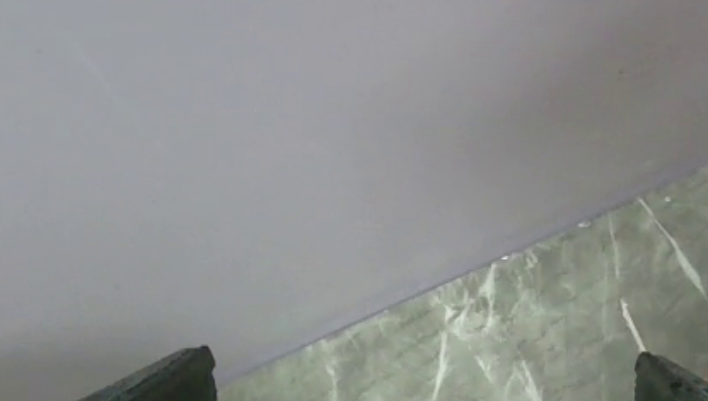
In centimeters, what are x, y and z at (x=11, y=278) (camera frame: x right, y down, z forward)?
(-13.6, 3.3, 31.4)

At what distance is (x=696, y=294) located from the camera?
34.4 centimetres

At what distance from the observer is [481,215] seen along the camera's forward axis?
0.36 metres

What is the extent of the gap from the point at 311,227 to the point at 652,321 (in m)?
0.17

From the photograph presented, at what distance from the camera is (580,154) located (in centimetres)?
33.4

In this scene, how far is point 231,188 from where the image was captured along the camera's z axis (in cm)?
29.7

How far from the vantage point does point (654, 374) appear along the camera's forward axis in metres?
0.13

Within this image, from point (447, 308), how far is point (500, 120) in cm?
13.4

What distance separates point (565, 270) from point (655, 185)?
65mm

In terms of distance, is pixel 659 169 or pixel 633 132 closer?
pixel 633 132

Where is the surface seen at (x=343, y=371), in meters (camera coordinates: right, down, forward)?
(-0.005, 0.096, 0.412)

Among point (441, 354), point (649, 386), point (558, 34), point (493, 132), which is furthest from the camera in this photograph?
point (441, 354)

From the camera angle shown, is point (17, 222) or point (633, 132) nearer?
point (17, 222)

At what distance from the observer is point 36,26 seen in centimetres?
21.7

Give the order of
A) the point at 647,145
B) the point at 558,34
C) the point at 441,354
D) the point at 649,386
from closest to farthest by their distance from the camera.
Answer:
the point at 649,386 → the point at 558,34 → the point at 647,145 → the point at 441,354

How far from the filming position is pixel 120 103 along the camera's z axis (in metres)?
0.25

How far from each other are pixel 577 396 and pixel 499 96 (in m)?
0.16

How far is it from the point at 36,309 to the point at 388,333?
0.17 metres

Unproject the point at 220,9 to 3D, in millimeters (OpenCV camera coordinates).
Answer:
(-37, -54, 225)

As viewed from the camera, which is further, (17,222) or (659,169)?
(659,169)

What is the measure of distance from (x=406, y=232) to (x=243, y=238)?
79mm

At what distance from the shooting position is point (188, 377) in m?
0.14

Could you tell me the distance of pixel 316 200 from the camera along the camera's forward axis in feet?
1.04
